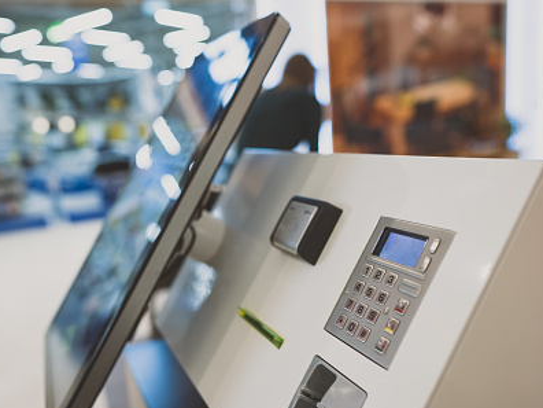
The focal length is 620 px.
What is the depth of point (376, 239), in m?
0.67
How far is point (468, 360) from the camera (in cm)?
56.2
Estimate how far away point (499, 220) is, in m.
0.57
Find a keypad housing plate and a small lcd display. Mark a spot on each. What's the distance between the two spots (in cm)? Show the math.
Keypad housing plate: at (388, 289), depth ≈ 62.6 cm
Small lcd display: at (401, 246), depth ≈ 63.9 cm
Difference in the image plane ≈ 4.5 cm
Depth difference = 63.9 - 62.6 = 1.3 cm
Total distance = √(difference in the image plane² + depth difference²) = √(4.5² + 1.3²) = 4.7 cm
